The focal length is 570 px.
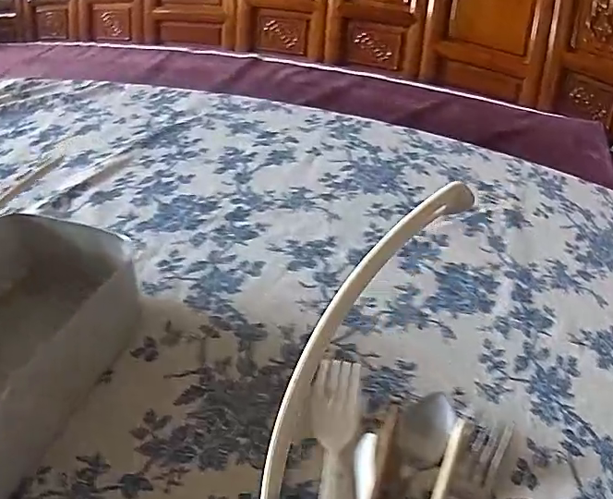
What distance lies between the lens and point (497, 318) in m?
0.381

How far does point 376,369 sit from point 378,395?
0.022 m

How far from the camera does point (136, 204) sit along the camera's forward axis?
469mm

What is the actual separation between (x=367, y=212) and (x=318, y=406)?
219 mm

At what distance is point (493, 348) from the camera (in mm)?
355

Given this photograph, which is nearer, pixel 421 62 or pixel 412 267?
pixel 412 267

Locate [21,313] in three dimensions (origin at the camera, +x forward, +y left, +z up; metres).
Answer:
(0.344, 0.189, -0.036)

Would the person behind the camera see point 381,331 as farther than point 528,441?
Yes

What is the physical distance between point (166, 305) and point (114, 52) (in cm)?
114.7

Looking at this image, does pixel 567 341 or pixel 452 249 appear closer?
pixel 567 341

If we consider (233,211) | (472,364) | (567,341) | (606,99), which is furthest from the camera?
(606,99)

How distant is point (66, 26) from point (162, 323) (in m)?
1.431

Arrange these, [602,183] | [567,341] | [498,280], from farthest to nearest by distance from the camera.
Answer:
[602,183] > [498,280] > [567,341]

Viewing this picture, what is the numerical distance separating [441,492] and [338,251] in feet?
0.703

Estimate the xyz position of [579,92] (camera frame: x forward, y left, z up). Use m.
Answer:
(1.109, -0.586, 0.365)

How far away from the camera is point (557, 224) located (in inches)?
20.01

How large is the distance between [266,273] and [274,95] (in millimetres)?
713

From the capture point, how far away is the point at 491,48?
114.9 cm

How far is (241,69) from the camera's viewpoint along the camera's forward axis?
116.3cm

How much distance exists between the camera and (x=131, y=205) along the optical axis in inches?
18.43

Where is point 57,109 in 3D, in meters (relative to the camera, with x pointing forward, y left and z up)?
(0.662, 0.307, 0.190)

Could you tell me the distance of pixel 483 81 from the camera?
3.858 ft

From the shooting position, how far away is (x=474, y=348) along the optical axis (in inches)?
13.88
